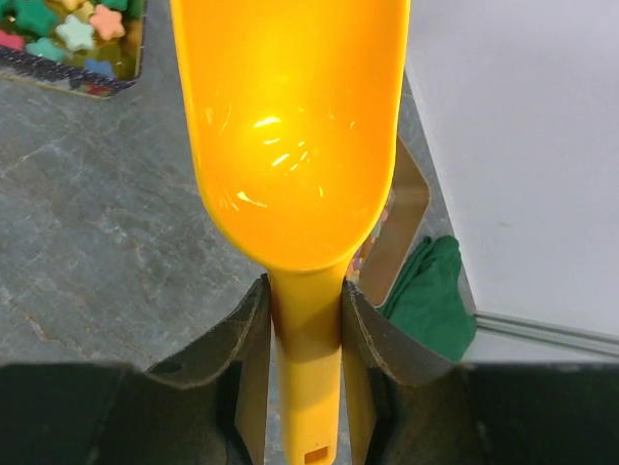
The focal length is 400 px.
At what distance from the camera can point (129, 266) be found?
32.5 centimetres

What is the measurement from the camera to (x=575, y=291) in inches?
24.45

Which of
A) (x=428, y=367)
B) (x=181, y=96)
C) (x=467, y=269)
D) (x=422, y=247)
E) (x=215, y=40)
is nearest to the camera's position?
(x=428, y=367)

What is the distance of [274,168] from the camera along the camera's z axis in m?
0.120

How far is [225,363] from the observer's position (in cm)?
7.6

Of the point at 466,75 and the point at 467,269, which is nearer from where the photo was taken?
the point at 466,75

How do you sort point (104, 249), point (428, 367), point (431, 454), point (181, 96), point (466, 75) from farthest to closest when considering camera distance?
point (466, 75) > point (181, 96) > point (104, 249) > point (428, 367) > point (431, 454)

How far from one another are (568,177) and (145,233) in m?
0.531

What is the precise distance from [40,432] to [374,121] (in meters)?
0.107

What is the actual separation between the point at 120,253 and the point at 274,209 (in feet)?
0.807

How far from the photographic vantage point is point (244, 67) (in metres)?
0.108

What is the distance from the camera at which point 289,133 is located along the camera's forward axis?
11.9 centimetres

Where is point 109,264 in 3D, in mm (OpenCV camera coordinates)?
(-157, 25, 315)

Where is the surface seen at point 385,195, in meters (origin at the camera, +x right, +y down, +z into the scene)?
(0.023, -0.011, 0.123)

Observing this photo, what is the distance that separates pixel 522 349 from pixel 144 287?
64.4cm

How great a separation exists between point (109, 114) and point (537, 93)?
1.609ft

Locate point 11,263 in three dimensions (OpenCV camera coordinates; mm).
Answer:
(-203, 21, 272)

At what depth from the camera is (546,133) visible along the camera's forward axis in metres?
0.518

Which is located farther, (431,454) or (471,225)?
(471,225)

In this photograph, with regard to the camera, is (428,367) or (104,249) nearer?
(428,367)

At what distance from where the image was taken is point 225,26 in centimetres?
10.1

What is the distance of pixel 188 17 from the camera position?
3.63 inches

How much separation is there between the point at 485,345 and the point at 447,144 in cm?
38.1
